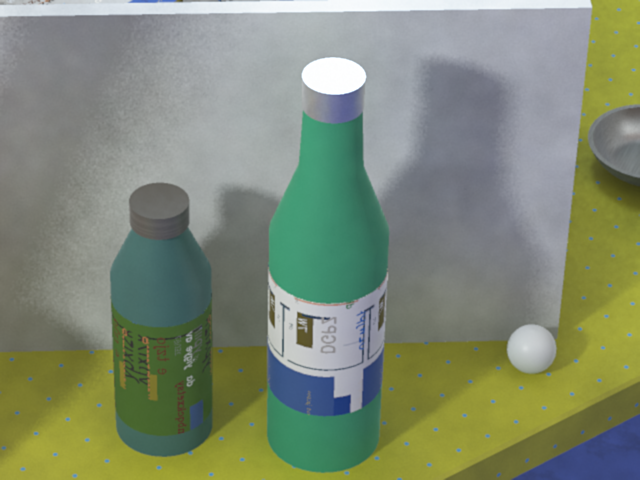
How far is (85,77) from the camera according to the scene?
1.265 metres

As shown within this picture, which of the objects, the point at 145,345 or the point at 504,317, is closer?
the point at 145,345

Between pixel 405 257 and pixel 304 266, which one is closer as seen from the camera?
pixel 304 266

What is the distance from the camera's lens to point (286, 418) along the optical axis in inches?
50.82

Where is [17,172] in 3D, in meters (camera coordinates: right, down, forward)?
(-0.158, -0.035, 1.300)

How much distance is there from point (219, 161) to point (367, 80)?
9.1 centimetres

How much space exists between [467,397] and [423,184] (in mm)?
122

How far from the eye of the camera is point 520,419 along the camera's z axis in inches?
52.78

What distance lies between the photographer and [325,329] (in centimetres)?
124.4

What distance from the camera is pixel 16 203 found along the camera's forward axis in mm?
1312

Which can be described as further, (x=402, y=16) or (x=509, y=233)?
(x=509, y=233)

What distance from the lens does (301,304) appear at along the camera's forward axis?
4.061 ft

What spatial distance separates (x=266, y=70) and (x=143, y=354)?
158 mm

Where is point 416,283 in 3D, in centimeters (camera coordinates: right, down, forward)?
(5.3, 2.4, 136.2)

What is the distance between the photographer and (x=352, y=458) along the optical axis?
4.279ft

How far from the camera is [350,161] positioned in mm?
1201

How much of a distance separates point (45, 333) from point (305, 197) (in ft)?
0.735
